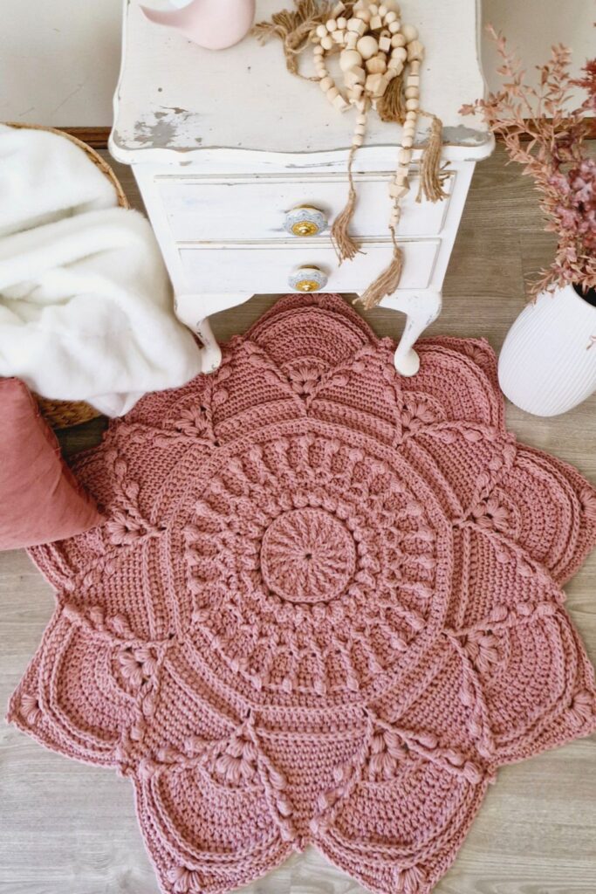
Check whether the spot at [567, 616] lies at a greater depth than the spot at [171, 227]. True or false?
=> true
The mandala rug center @ [307, 556] is how far from the camera, in m? Just the number.
=> 1.72
Looking at this photo, is the spot at [95, 309] or the spot at [356, 388] farther from where the picture was taken?
=> spot at [356, 388]
What is the distance between the camera and the nightstand leg @ [414, 326], in m? Just the number.
=> 1.67
